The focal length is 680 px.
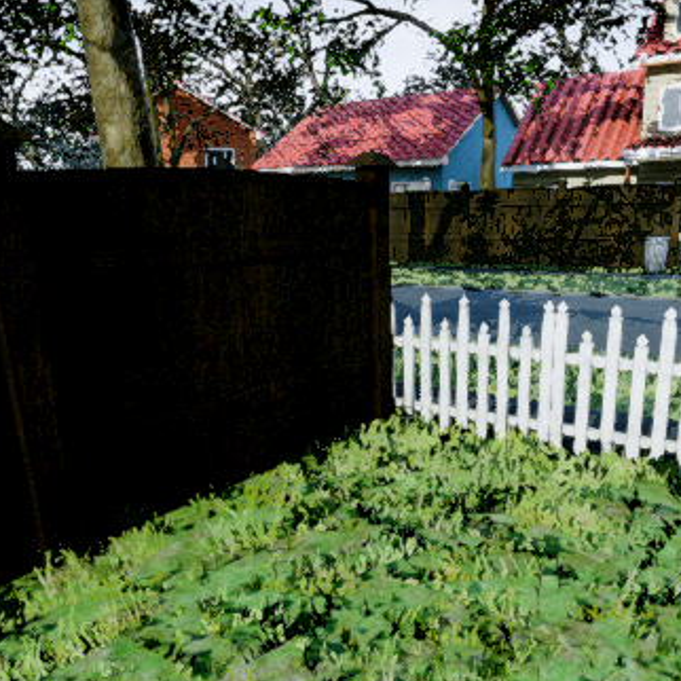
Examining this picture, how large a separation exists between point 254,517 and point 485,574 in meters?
1.56

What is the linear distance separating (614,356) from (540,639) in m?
2.70

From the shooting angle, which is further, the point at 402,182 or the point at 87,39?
the point at 402,182

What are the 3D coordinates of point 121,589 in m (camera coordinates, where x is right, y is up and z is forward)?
(-1.10, -1.28, 3.42)

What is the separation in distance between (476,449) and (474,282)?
1411cm

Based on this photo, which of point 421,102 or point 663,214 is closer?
point 663,214

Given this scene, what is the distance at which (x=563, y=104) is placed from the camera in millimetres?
27002

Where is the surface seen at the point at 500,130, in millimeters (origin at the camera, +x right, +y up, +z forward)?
(7529, 9587, 32243)

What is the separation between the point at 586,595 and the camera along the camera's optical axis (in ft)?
10.2

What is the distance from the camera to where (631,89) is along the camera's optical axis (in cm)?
2559

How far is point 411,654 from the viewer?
275cm

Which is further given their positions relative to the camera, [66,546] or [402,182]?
[402,182]

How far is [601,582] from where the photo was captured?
3.24 m

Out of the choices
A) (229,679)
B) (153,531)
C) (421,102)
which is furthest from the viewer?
(421,102)

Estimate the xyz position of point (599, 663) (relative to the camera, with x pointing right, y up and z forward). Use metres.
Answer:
(1.08, -1.35, 2.61)

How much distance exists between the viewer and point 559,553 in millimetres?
3564

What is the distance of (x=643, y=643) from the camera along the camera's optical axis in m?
2.72

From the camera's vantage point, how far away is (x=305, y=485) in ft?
15.4

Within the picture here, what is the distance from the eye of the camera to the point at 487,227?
22.6 metres

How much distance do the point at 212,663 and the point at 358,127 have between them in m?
32.3

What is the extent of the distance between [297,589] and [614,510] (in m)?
2.15

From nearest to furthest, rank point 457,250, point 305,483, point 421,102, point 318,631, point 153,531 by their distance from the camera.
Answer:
point 318,631
point 153,531
point 305,483
point 457,250
point 421,102

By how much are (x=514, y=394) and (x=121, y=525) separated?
440 cm
